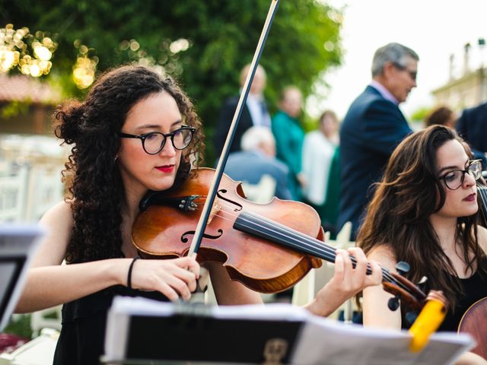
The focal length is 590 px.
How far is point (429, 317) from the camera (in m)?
1.090
